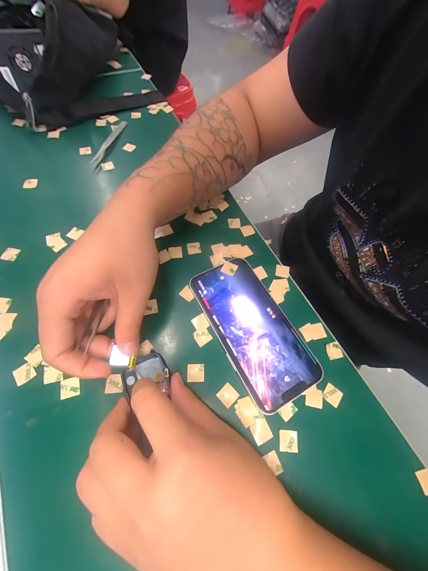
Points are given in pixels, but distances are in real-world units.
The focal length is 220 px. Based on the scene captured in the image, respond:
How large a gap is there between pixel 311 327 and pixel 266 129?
24.7 centimetres

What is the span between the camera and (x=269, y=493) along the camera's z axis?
5.03 inches

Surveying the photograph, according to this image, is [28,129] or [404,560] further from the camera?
[28,129]

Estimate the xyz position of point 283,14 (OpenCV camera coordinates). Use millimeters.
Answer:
(582, -2275, 1862)

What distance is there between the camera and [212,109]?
9.89 inches

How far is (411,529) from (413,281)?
0.605 ft

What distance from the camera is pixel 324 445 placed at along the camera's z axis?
0.185 metres

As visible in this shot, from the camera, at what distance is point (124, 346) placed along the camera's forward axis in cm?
17.7

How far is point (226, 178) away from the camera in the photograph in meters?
0.266

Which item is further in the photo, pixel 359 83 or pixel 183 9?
pixel 183 9

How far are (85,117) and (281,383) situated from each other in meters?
0.473

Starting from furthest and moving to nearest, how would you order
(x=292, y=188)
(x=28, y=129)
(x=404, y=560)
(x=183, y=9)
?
1. (x=292, y=188)
2. (x=183, y=9)
3. (x=28, y=129)
4. (x=404, y=560)

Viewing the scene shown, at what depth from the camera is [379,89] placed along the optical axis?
18.5 cm

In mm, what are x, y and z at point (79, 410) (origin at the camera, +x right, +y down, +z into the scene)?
(-112, 104, 185)

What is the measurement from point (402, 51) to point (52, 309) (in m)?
0.307

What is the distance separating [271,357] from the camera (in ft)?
0.668

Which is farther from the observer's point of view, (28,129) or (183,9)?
(183,9)

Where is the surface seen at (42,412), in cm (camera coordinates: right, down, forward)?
(-14.1, 10.4, 18.2)

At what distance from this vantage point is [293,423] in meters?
0.190

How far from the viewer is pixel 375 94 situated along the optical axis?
0.189m

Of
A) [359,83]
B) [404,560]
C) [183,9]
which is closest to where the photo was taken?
[404,560]

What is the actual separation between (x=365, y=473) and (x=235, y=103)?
0.392m

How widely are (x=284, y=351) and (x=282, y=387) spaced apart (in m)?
0.032
